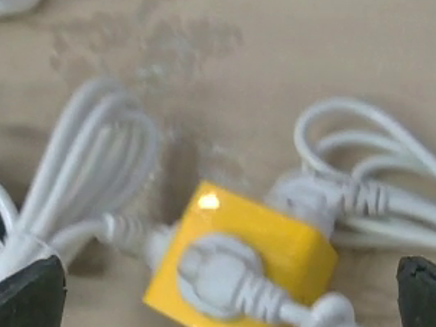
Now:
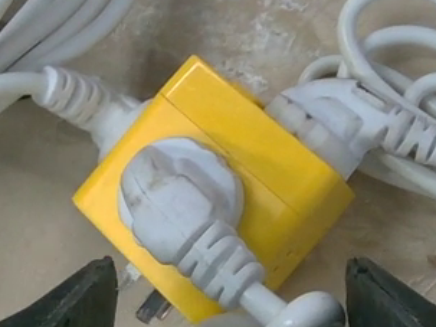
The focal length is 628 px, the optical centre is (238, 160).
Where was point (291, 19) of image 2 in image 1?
[221, 161]
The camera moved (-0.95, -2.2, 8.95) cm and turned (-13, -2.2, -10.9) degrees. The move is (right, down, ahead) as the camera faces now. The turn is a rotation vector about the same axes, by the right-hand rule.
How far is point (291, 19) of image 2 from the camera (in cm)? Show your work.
In image 1: (221, 161)
Lens distortion: small
With the camera's turn undone = (221, 161) rotated by (13, 2.2, 10.9) degrees = (259, 16)
Shift in x = 259 - 291 = -32 px
Pixels from centre = 259 - 238 = 21 px
Depth = (focal length * move right - pixels from centre * move ahead) / shift = (628 * (-0.95) - 21 * 8.95) / (-32) = (-596.6 - 187.95) / (-32) = -784.55 / (-32) = 24.5 cm
